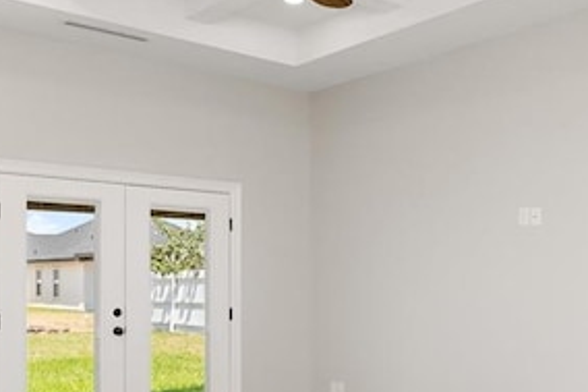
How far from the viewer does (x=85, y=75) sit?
236 inches

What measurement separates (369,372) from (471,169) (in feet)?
6.59

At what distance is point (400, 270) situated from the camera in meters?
6.08

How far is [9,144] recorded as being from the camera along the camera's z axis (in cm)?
561

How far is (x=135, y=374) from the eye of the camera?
596cm

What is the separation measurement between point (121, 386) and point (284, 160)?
252 cm

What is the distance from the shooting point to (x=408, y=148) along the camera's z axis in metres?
6.10

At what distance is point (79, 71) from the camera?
597cm

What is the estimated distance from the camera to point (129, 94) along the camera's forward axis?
6.18 meters

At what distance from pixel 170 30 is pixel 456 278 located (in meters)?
2.84

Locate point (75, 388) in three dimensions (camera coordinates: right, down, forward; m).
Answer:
(-1.67, 1.49, 5.70)

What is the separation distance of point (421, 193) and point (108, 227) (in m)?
2.50

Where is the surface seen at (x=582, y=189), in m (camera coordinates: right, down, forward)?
(1.91, -0.04, 4.73)

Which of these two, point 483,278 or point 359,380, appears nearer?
point 483,278

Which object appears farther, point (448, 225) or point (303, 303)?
point (303, 303)

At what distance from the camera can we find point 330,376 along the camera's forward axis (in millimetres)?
6678

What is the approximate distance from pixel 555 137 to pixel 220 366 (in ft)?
11.2

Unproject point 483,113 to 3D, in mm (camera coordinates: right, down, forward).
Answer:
(1424, -610, 5488)

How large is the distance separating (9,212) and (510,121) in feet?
12.1

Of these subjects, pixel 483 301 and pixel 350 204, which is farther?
pixel 350 204

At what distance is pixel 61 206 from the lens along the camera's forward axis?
5828 mm
